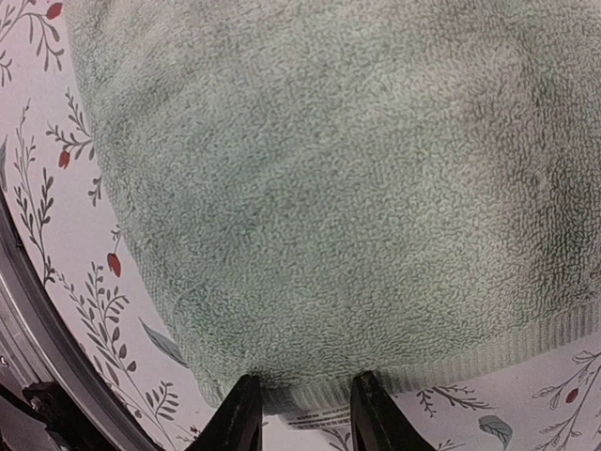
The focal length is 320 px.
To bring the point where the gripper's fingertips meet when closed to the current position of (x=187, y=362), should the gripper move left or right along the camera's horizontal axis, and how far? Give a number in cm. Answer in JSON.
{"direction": "left", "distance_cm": 4.4}

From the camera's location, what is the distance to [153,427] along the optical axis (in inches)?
5.10

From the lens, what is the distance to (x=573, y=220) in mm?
66

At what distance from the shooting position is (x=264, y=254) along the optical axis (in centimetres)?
8.5

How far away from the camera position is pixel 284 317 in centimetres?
8.9

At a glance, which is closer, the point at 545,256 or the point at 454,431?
the point at 545,256

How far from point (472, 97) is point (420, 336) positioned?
0.215ft

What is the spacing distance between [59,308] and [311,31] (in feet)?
0.51

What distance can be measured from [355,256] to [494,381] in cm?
6.8

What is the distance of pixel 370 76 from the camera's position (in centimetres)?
6.8

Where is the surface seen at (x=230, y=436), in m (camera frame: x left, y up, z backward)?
(0.017, -0.049, -0.062)

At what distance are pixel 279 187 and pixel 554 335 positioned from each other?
9.7 centimetres

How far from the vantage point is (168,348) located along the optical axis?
0.11 metres

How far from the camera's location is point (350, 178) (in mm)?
76

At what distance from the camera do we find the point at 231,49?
72 mm

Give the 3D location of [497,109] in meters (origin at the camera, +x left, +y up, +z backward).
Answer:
(-0.047, 0.027, -0.064)

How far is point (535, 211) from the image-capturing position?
0.223 feet

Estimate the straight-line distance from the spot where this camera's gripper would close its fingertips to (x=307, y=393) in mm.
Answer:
5

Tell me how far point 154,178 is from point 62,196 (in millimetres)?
51

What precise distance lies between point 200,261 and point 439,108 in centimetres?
7.6

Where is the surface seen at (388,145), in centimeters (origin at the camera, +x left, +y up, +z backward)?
(-2.0, 1.8, -7.2)

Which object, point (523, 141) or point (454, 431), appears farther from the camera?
point (454, 431)

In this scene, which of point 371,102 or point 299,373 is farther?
point 299,373

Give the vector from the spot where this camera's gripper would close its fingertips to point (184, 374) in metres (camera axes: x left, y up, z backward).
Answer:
(0.047, -0.007, -0.017)

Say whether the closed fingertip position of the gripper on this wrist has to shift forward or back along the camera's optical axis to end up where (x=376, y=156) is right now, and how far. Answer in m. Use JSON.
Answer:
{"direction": "back", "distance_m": 0.020}
